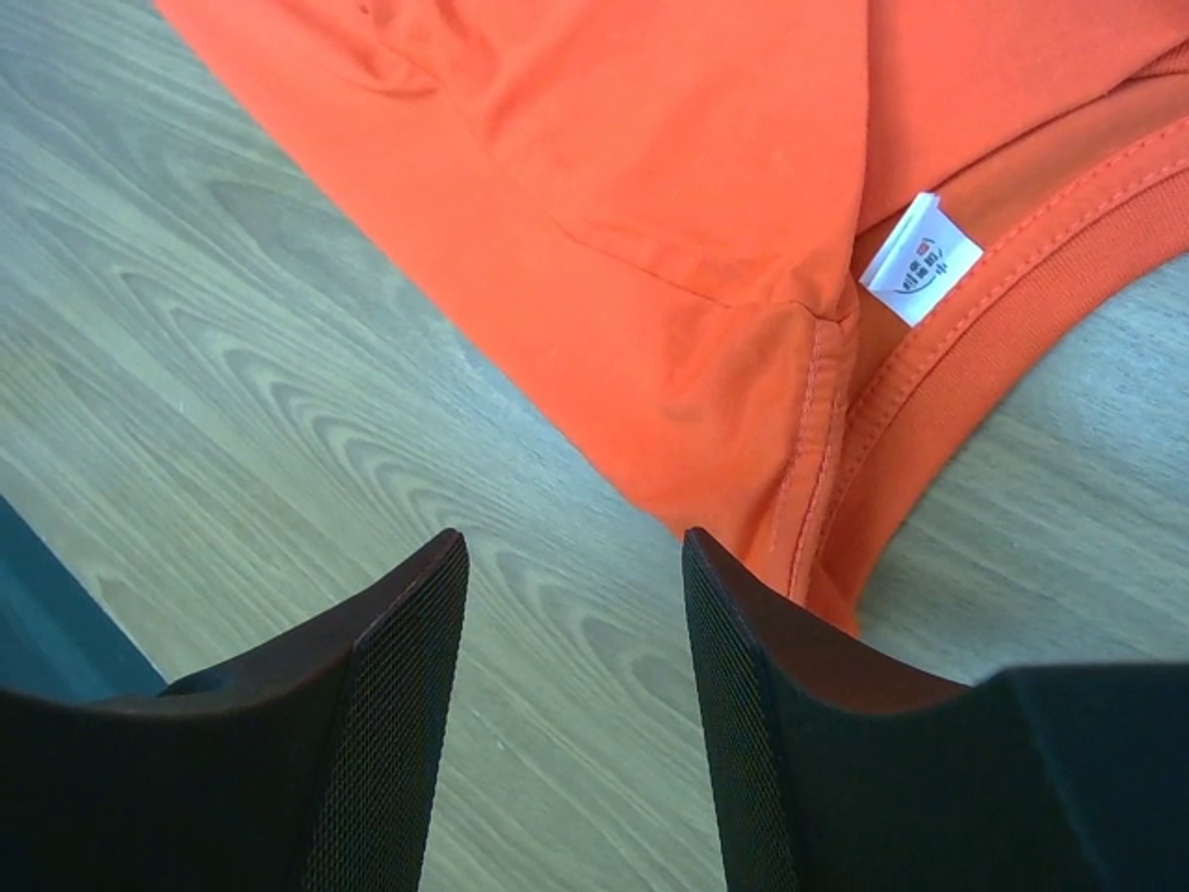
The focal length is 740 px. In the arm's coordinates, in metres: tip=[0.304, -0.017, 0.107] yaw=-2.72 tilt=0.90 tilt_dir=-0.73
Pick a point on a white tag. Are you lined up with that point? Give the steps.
White tag: at (926, 251)
Where the gripper would land if lowered straight down: (699, 498)
Gap right in the picture ≈ 0.060 m
Gap up in the picture ≈ 0.067 m
Picture right, in the arm's axes = (cos(yaw), sin(yaw)) = (cos(-2.72), sin(-2.72)) = (-0.912, -0.409)
Picture up, in the arm's axes = (-sin(yaw), cos(yaw)) = (0.409, -0.912)
Move = gap right · picture right + gap up · picture up = 0.060 · (-0.912, -0.409) + 0.067 · (0.409, -0.912) = (-0.027, -0.086) m
Target = tip + move = (0.304, -0.017) + (-0.027, -0.086) = (0.277, -0.103) m
Distance to move = √((-0.027)² + (-0.086)²) = 0.090 m
Lined up (within 0.02 m)? 0.090 ≥ 0.02, so no
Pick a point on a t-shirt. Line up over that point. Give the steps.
T-shirt: at (645, 196)
Where the gripper would land if lowered straight down: (699, 498)
Gap right in the picture ≈ -0.021 m
Gap up in the picture ≈ 0.092 m
Picture right, in the arm's axes = (cos(yaw), sin(yaw)) = (cos(-2.72), sin(-2.72)) = (-0.912, -0.409)
Picture up, in the arm's axes = (-sin(yaw), cos(yaw)) = (0.409, -0.912)
Move = gap right · picture right + gap up · picture up = -0.021 · (-0.912, -0.409) + 0.092 · (0.409, -0.912) = (0.057, -0.075) m
Target = tip + move = (0.304, -0.017) + (0.057, -0.075) = (0.361, -0.092) m
Distance to move = √(0.057² + (-0.075)²) = 0.094 m
Already lined up (within 0.02 m)? 0.094 ≥ 0.02, so no
